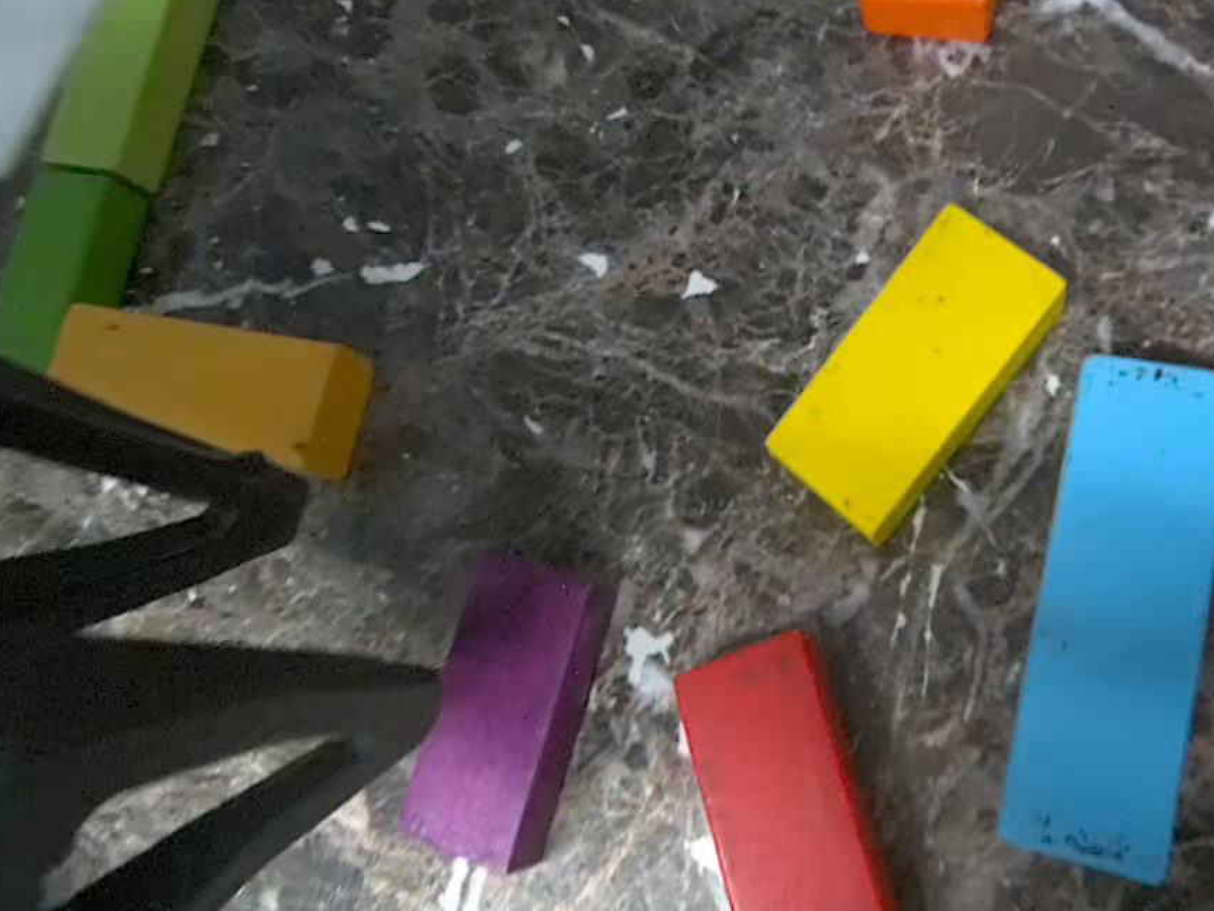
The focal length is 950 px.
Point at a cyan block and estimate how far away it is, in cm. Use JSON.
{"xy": [1118, 616], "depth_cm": 17.2}
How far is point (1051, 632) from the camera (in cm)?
17.5
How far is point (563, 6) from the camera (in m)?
0.248
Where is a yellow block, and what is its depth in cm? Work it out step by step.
Location: (915, 370)
Endpoints: (821, 498), (1016, 246)
Size in pixels = √((1016 - 821)² + (498 - 246)²) = 319 px
Real size ≈ 6.1 cm
Depth = focal length · real size / size in pixels = 950 · 6.1 / 319 = 18.2 cm
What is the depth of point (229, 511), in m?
0.187
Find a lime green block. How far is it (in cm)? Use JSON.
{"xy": [131, 76], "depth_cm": 26.7}
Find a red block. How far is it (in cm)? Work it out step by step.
Location: (780, 808)
Endpoints: (713, 839), (863, 798)
Size in pixels = √((863 - 713)² + (839 - 798)²) = 156 px
Real size ≈ 3.1 cm
Depth = focal length · real size / size in pixels = 950 · 3.1 / 156 = 18.9 cm
